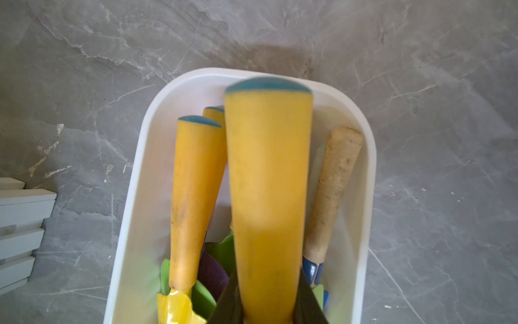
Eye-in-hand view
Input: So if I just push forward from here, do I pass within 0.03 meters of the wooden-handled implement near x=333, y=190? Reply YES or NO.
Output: NO.
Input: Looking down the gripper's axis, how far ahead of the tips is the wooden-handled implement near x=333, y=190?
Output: Around 4.2 centimeters forward.
